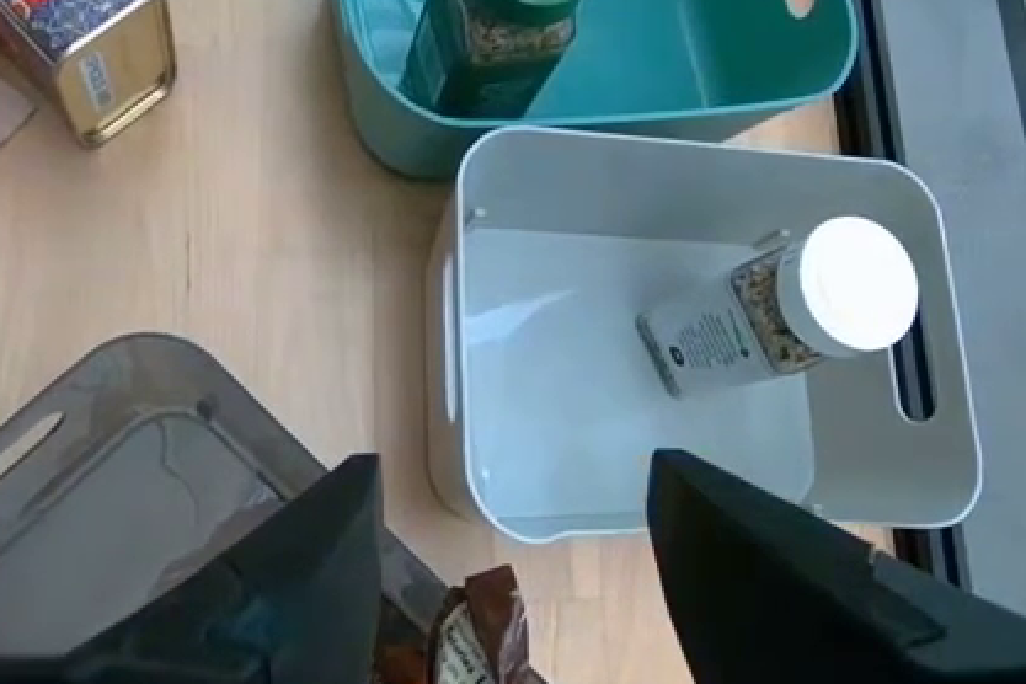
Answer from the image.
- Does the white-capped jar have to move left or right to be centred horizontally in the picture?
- left
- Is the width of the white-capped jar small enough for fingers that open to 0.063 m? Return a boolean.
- true
